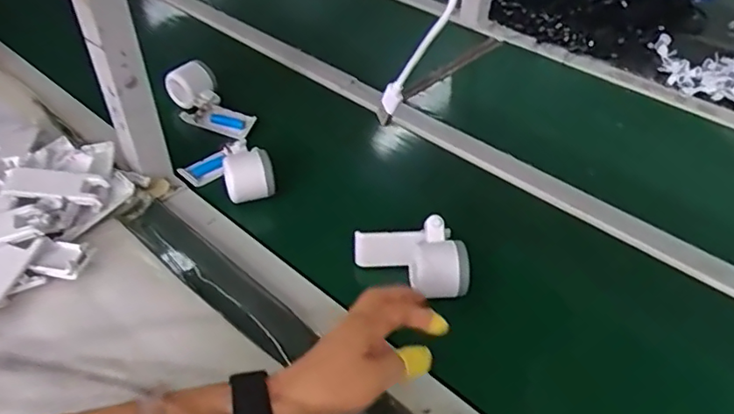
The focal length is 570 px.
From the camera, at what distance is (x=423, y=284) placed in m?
0.588

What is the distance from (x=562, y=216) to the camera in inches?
29.30

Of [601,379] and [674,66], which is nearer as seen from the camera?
[601,379]

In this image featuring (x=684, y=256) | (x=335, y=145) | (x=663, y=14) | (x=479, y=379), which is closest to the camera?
(x=684, y=256)

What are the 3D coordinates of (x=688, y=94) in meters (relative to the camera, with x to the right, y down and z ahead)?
(0.512, -0.179, 0.910)

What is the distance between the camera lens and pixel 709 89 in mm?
904

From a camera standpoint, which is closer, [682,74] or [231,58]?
[682,74]

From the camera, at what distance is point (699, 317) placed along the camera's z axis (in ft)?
2.257

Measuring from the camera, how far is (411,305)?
447 millimetres

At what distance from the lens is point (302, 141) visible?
2.671 ft

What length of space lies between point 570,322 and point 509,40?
1.808 ft

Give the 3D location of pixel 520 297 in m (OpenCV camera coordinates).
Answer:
(0.200, 0.118, 0.743)

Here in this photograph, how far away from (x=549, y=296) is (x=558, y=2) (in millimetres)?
663

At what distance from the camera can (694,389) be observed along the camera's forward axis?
0.707m

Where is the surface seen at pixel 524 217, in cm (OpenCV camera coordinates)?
(20.9, 1.3, 75.9)

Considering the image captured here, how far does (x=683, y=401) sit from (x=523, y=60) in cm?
58.3

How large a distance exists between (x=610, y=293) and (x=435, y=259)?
0.908ft

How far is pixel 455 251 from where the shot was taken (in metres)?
0.576

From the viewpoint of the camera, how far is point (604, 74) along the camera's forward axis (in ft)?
3.129

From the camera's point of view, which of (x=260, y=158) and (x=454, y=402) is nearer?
(x=454, y=402)

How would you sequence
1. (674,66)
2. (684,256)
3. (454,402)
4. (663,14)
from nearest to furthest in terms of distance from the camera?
(454,402), (684,256), (674,66), (663,14)

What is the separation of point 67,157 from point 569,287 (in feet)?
2.025

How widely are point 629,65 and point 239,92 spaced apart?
0.756m
